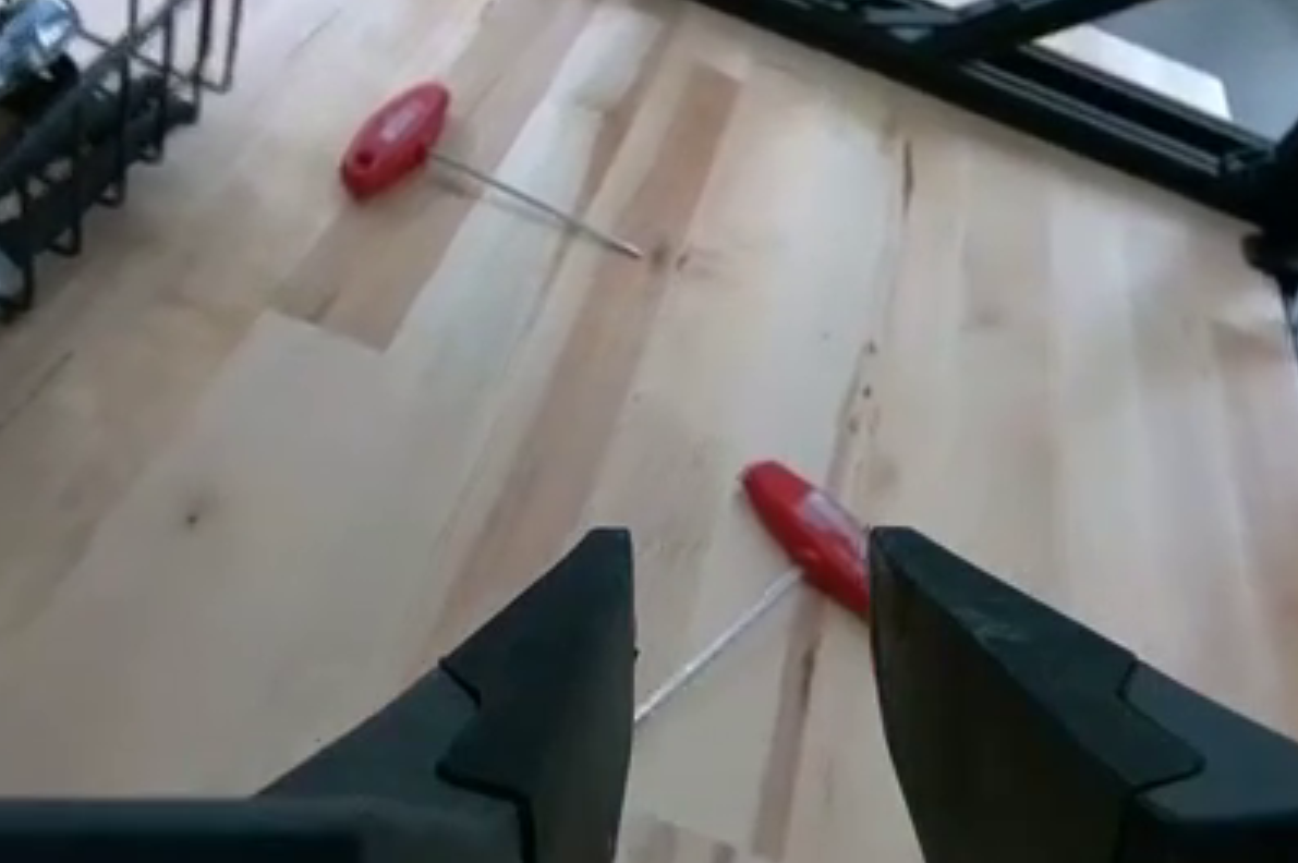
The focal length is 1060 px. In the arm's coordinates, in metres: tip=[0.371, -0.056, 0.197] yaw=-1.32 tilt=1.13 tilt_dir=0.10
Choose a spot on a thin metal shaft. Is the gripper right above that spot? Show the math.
Thin metal shaft: pixel (439, 158)
Where the gripper would land: below the picture
Error right in the picture ≈ -0.056 m
Error up in the picture ≈ 0.329 m
Picture right, in the arm's axes = (cos(yaw), sin(yaw)) = (cos(-1.32), sin(-1.32)) = (0.248, -0.969)
Picture up, in the arm's axes = (-sin(yaw), cos(yaw)) = (0.969, 0.248)
Move = error right * picture right + error up * picture up = -0.056 * (0.248, -0.969) + 0.329 * (0.969, 0.248) = (0.305, 0.136) m
New position = tip + move = (0.371, -0.056) + (0.305, 0.136) = (0.676, 0.080) m
Distance to move = sqrt(0.305^2 + 0.136^2) = 0.334 m
Lined up (within 0.02 m)? 0.334 >= 0.02, so no
